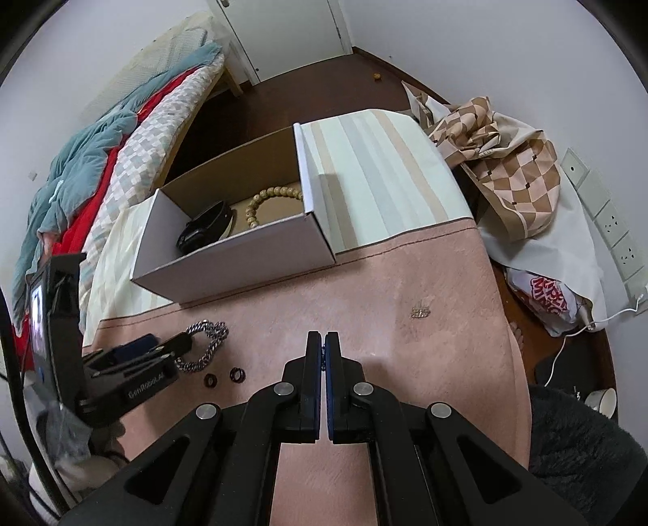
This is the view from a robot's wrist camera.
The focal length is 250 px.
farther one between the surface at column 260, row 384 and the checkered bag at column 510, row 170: checkered bag at column 510, row 170
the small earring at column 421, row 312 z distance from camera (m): 0.171
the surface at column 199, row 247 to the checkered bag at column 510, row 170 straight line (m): 0.661
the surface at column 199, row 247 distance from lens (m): 0.240
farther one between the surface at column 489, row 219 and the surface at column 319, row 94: surface at column 319, row 94
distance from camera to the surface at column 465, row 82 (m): 0.616
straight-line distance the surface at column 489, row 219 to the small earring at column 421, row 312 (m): 0.515
